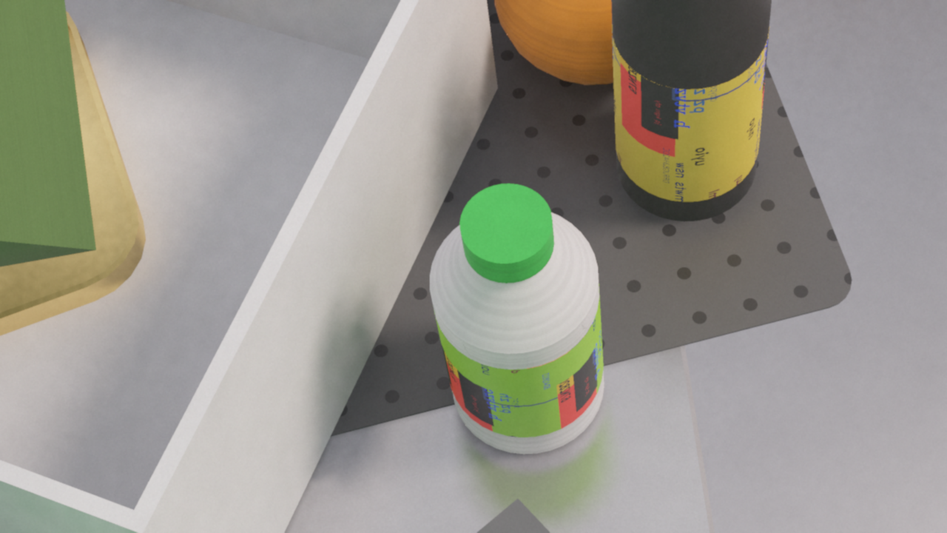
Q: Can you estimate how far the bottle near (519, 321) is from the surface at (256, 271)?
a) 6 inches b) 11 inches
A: a)
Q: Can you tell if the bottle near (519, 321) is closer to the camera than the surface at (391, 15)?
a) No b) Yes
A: b)
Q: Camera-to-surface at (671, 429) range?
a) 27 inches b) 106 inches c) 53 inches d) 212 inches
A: a)
